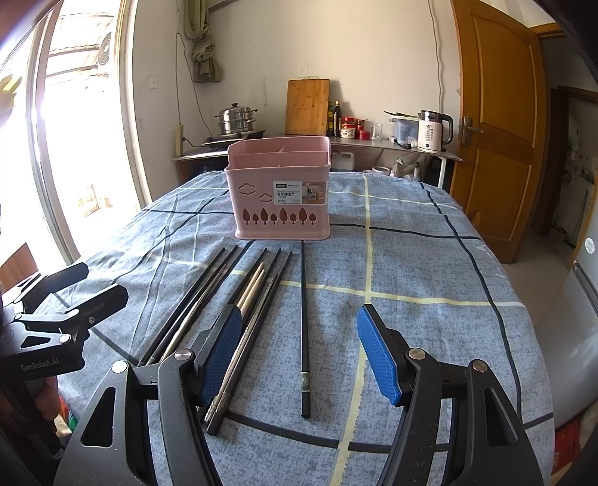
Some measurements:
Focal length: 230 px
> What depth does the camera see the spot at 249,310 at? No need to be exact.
22 cm
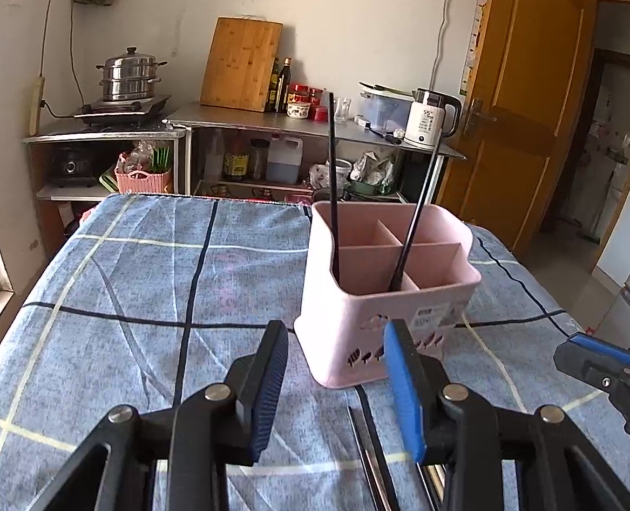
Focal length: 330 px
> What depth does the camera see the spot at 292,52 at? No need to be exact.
134 cm
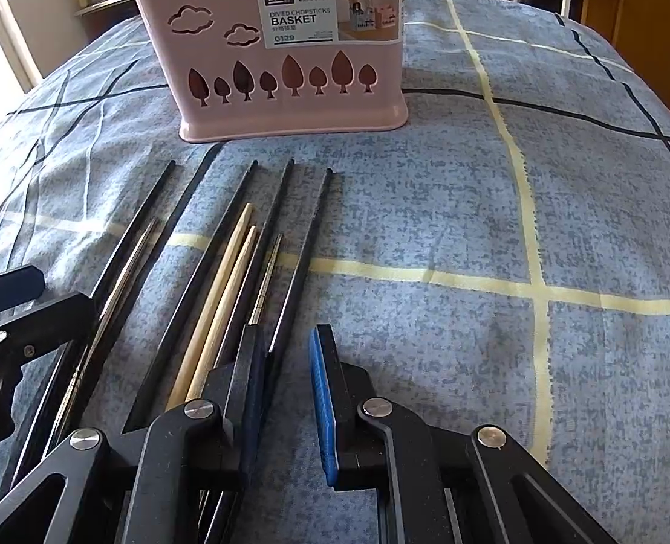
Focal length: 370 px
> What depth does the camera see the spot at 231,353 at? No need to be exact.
13 cm
